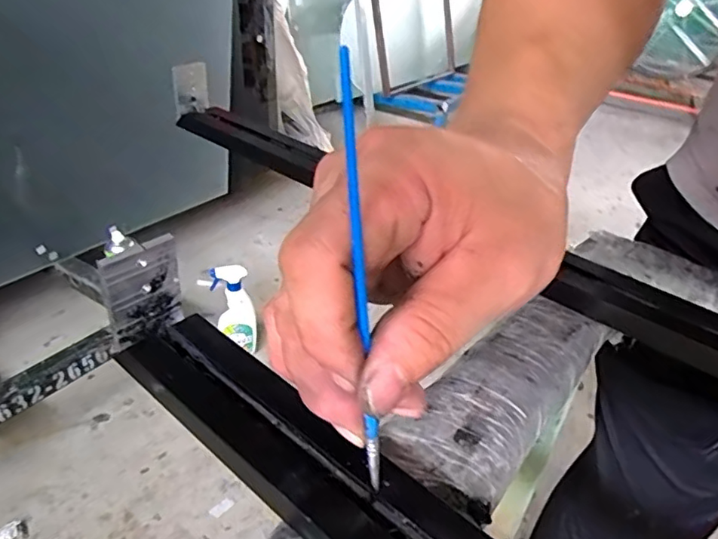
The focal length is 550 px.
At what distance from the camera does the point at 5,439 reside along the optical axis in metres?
1.155

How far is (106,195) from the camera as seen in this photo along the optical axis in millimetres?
1876

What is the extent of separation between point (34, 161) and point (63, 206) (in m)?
0.159

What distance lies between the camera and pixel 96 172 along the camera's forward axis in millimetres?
1833

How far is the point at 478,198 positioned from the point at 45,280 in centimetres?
169.3

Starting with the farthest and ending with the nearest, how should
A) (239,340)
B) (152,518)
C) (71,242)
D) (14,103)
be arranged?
1. (71,242)
2. (14,103)
3. (239,340)
4. (152,518)

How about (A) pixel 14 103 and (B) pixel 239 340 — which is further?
(A) pixel 14 103

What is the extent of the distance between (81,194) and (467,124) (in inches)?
73.27

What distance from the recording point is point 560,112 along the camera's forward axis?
23.1 cm

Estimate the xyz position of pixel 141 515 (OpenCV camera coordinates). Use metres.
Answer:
(-0.410, 0.464, 1.035)

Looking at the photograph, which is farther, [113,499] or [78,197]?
[78,197]

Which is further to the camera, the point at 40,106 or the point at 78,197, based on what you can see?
the point at 78,197

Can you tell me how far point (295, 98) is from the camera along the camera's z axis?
2.196 metres

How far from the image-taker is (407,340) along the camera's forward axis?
17.0 centimetres

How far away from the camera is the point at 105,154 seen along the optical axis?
1.839 m

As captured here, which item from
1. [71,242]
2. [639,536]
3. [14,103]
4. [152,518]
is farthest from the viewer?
[71,242]

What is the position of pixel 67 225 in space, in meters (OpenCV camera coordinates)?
(-0.950, -0.144, 1.789)

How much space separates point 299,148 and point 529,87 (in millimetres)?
313

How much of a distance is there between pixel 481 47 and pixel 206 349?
202 millimetres

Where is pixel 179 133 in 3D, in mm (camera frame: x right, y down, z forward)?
(-657, -495, 2006)

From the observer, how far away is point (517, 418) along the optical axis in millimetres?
272

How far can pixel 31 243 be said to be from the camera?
169.0 centimetres

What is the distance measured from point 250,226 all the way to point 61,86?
2.304 feet
